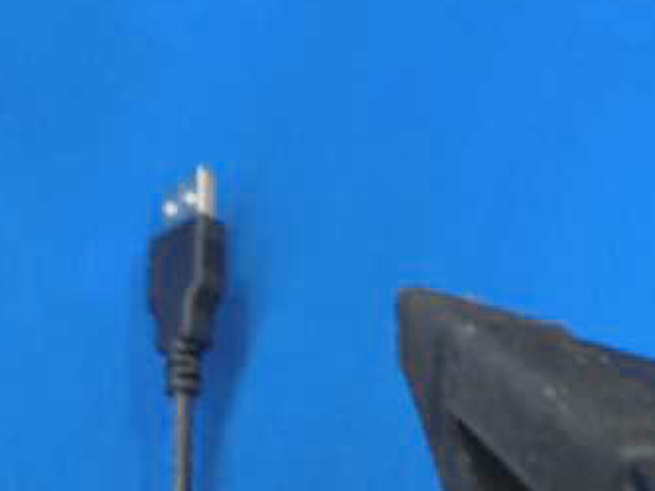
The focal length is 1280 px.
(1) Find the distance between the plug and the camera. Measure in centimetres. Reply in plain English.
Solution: It's about 23.8 cm away.
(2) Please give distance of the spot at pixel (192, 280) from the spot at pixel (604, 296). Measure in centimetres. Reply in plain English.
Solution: Just about 9.3 cm.
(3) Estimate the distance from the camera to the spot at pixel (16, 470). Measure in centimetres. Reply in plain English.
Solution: It's about 22.8 cm away.
